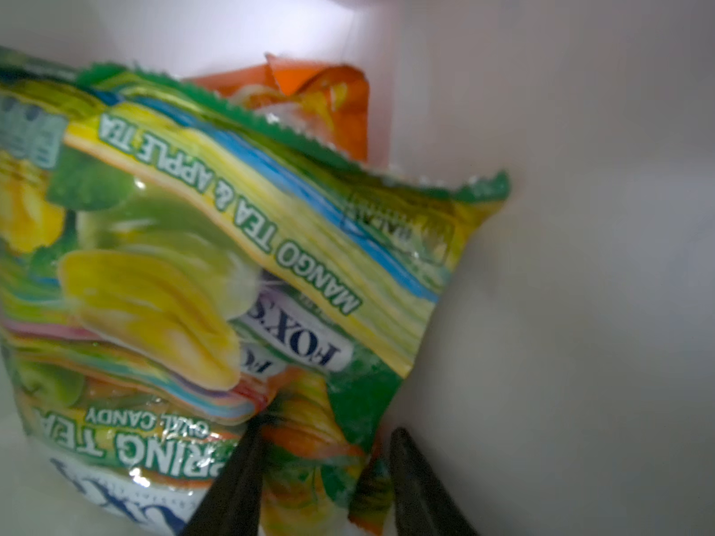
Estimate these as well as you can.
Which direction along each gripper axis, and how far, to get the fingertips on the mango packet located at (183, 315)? 1.5 in left, 1.7 in up and 0.0 in forward, gripper frame.
